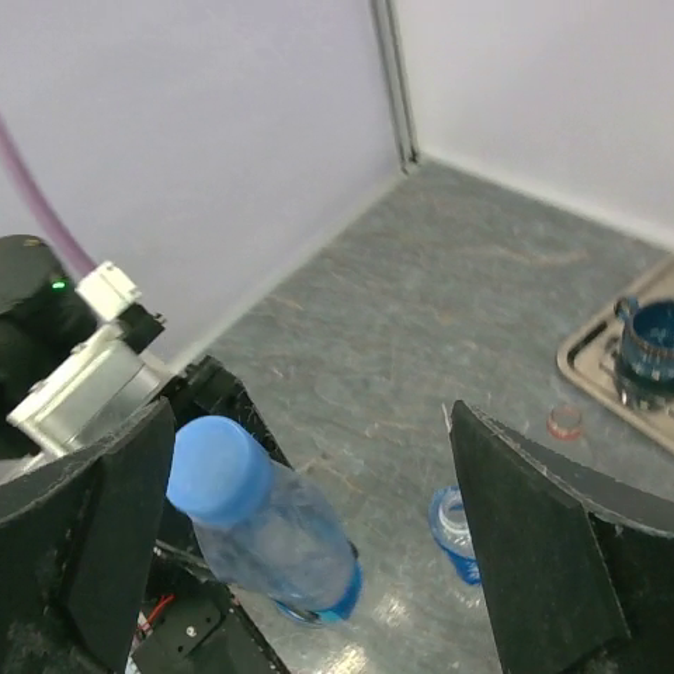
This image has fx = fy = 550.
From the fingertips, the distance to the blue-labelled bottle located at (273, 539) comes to 0.082 metres.
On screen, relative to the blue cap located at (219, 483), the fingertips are higher.
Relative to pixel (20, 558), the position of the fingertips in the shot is higher.
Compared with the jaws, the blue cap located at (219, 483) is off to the left.
